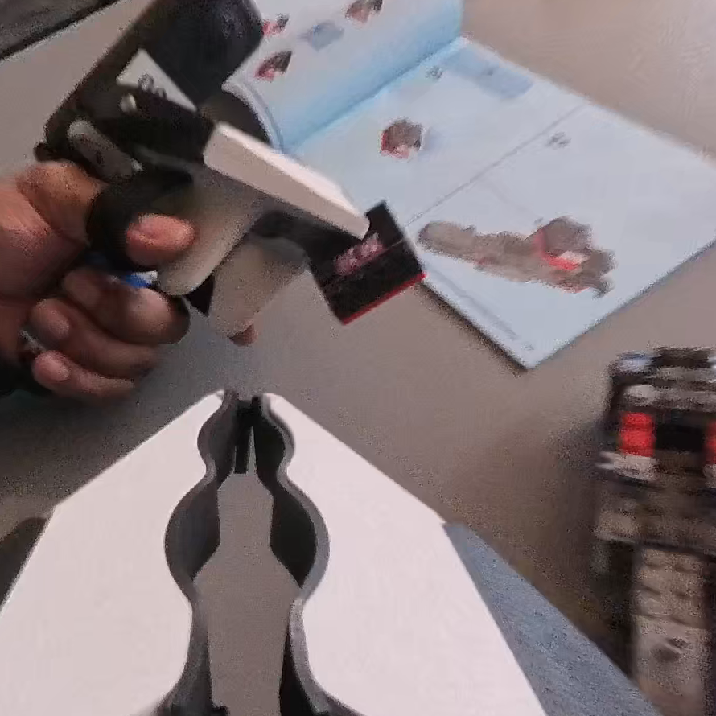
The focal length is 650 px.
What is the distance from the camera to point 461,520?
242 mm

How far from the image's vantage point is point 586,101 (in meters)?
0.366

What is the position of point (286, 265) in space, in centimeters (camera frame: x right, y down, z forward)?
(-3.1, -3.4, 26.6)

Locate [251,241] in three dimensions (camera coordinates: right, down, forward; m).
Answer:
(-0.047, -0.046, 0.276)

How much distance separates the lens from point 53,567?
7.8cm

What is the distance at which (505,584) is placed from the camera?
8.7 cm

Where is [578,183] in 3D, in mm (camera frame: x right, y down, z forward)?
(94, -74, 333)

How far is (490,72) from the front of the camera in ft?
1.296

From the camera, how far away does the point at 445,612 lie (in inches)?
3.19

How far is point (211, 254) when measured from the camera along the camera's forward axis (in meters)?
0.232

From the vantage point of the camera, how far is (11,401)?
0.313 metres

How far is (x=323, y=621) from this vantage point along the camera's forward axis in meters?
0.077
